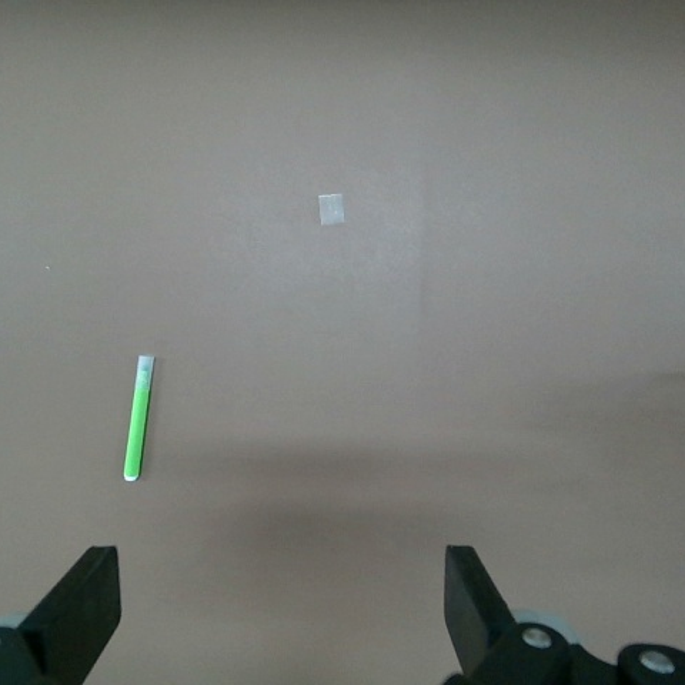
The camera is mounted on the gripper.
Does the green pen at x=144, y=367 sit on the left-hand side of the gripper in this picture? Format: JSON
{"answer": true}
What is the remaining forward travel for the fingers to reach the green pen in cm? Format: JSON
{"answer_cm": 41}
